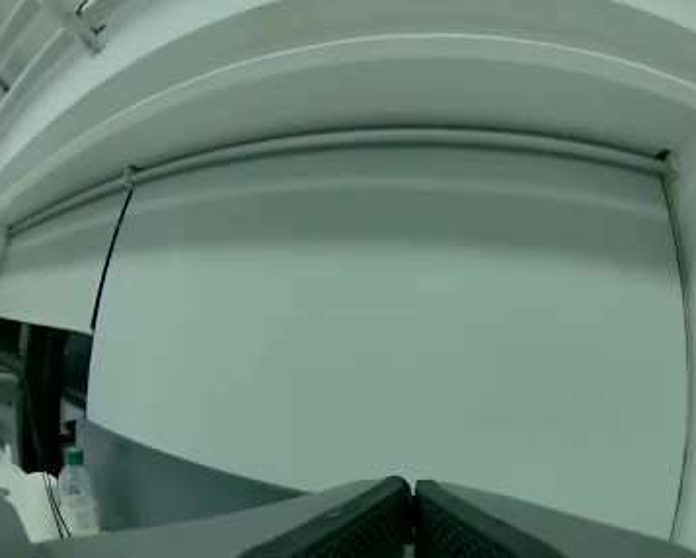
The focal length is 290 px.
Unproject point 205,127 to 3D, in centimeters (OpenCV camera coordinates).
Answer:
(-43.8, -46.1, 87.1)

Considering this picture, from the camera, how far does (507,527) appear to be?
0.052m

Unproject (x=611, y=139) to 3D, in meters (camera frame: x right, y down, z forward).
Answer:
(0.641, -0.401, 0.560)

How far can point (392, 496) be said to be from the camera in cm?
8.4

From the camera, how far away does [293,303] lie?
68.1 centimetres

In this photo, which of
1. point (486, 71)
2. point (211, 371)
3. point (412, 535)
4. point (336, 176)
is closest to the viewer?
point (412, 535)

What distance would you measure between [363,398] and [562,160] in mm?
748

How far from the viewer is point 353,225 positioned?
703mm

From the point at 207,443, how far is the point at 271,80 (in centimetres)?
88.4

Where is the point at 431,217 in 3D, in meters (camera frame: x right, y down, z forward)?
(0.184, -0.143, 0.653)

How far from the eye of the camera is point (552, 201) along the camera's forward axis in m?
0.584

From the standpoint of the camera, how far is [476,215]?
624mm

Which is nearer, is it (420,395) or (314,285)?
(420,395)

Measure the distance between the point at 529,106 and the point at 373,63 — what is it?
36.8 centimetres

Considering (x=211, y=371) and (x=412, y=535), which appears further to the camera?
(x=211, y=371)

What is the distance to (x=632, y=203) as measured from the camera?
0.524m

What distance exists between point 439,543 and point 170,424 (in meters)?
0.847

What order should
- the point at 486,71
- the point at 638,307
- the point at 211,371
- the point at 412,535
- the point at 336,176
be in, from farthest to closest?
the point at 336,176 > the point at 211,371 > the point at 486,71 > the point at 638,307 > the point at 412,535

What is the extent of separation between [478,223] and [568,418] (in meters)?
0.459

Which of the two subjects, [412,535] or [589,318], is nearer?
[412,535]

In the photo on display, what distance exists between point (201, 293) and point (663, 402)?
1.143 metres

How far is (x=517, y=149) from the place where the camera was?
0.654 meters

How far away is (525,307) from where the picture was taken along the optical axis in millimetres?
526
